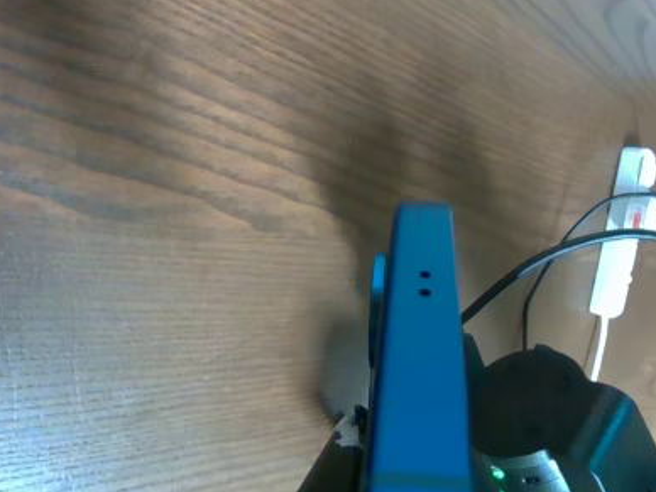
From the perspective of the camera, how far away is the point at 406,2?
0.351 m

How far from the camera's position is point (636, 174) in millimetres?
598

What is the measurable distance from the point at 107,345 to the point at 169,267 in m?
0.046

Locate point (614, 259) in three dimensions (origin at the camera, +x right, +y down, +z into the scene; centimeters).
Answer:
(33.6, 1.6, 60.5)

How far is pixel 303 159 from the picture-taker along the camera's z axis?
32.4 cm

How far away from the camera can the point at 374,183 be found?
363 mm

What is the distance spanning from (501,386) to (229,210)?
165 millimetres

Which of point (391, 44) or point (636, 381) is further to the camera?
point (636, 381)

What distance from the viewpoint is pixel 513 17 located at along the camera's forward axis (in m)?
0.427

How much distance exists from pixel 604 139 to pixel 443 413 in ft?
1.960

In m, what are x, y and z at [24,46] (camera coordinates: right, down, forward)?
(-0.115, -0.077, 0.230)

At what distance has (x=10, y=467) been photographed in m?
0.255

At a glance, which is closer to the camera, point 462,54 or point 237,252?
point 237,252

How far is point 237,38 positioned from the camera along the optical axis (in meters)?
0.285

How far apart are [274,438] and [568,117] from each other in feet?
1.318

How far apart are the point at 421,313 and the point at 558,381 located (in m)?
0.143

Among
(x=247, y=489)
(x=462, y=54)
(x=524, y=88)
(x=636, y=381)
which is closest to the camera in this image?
(x=247, y=489)

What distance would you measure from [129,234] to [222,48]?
100mm

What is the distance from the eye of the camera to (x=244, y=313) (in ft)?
1.043

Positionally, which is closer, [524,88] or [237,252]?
[237,252]

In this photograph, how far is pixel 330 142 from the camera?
334 millimetres

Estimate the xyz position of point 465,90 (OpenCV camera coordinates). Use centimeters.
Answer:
(10.4, -11.7, 40.7)

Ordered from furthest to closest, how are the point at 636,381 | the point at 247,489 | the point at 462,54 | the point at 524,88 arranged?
the point at 636,381 > the point at 524,88 > the point at 462,54 > the point at 247,489
